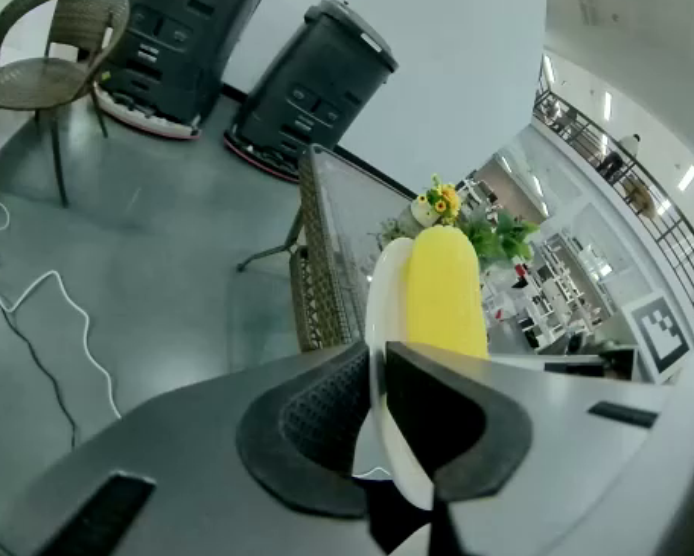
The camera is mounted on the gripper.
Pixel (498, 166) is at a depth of 430.7 cm.
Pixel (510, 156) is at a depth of 402.7 cm.
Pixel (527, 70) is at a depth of 151.9 cm.
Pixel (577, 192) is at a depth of 294.1 cm.
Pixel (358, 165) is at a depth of 241.7 cm.
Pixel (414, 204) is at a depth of 81.6 cm.
